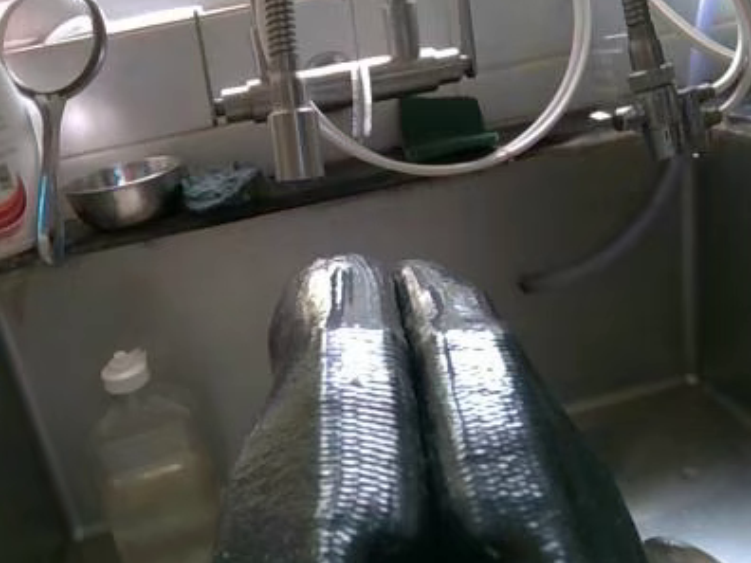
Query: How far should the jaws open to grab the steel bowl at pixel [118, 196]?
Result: Best guess: 7.7 centimeters.
